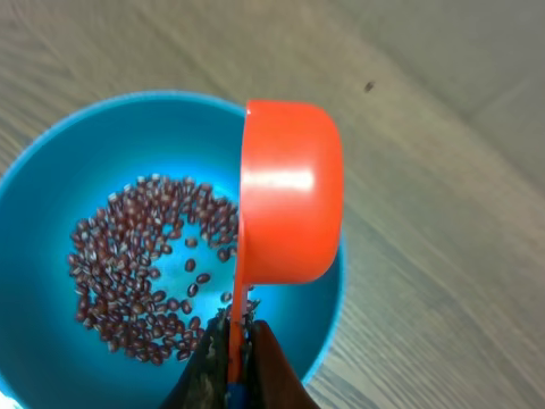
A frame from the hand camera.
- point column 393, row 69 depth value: 0.370 meters
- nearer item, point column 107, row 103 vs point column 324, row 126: point column 324, row 126
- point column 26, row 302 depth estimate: 0.176 meters
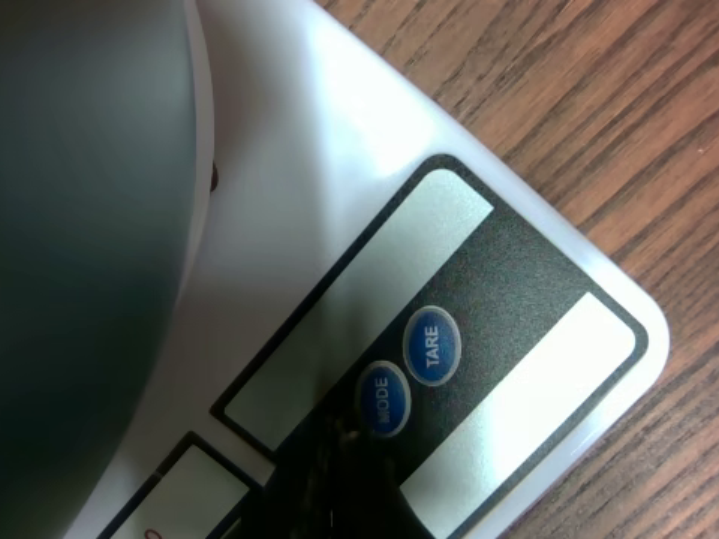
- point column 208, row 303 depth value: 0.094 meters
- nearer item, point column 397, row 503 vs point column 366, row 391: point column 397, row 503
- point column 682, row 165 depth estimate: 0.106 meters
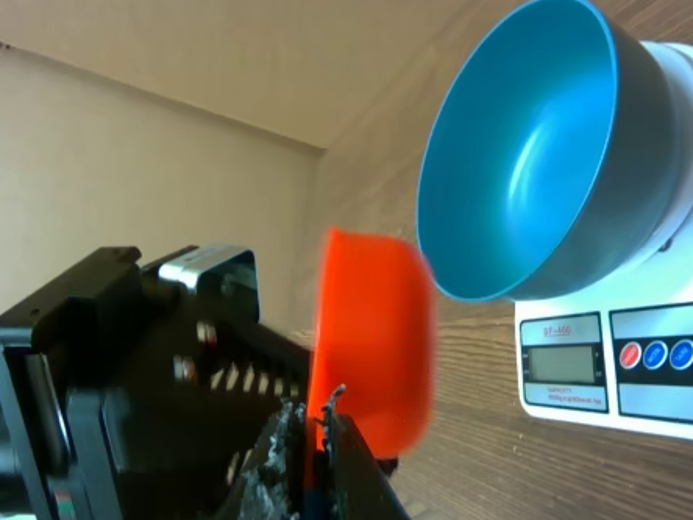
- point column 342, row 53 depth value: 0.698 meters
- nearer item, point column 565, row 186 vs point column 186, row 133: point column 565, row 186
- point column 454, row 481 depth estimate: 0.416 meters
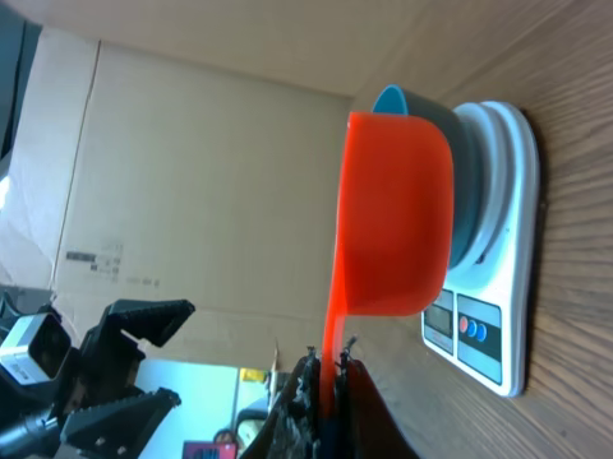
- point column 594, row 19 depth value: 0.246 meters
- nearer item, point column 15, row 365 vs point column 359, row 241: point column 359, row 241
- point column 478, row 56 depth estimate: 0.402 meters
